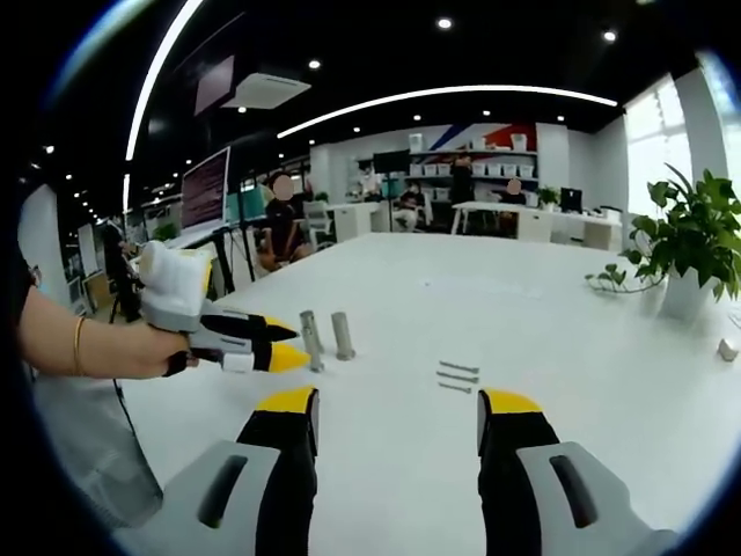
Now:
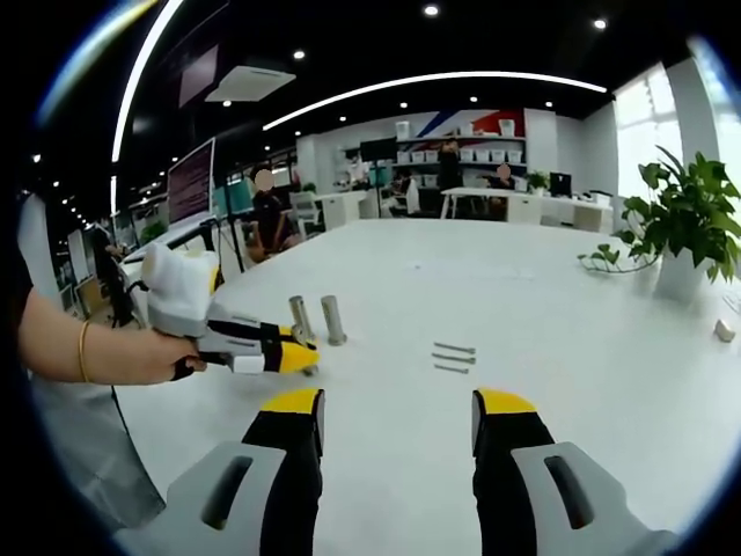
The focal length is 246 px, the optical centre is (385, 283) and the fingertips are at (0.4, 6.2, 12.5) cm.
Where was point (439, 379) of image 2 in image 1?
[443, 396]
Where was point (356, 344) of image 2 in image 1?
[363, 359]
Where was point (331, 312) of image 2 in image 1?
[341, 328]
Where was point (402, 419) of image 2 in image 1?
[405, 434]
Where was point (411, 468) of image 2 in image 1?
[411, 479]
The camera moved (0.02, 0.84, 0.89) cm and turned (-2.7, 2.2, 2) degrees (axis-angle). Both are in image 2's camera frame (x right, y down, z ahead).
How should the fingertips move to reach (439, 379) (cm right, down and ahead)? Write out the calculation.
In image 1: (443, 396)
Lens distortion: small
Without the rotation = (443, 396) rotated by (2.7, -2.2, -2) degrees = (436, 380)
Shift in x = 436 - 439 = -3 px, too small to triangulate
Depth ≈ 24.2 cm
Right of the camera ≈ 5.7 cm
Down from the camera ≈ 10.2 cm
From the fingertips = (right, down, depth) - fingertips = (5.7, 10.2, 24.2) - (0.4, 6.2, 12.5) = (5.3, 4.0, 11.7) cm
Would closing now pinch that exact spot? no
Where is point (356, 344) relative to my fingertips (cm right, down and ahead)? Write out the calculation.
In image 1: (363, 359)
Lens distortion: small
Without the rotation = (363, 359) rotated by (2.7, -2.2, -2) degrees = (356, 348)
Shift in y = 348 - 344 = 4 px, too small to triangulate
Depth ≈ 30.9 cm
Right of the camera ≈ -3.8 cm
Down from the camera ≈ 8.0 cm
From the fingertips = (right, down, depth) - fingertips = (-3.8, 8.0, 30.9) - (0.4, 6.2, 12.5) = (-4.2, 1.8, 18.4) cm
Would closing now pinch that exact spot? no
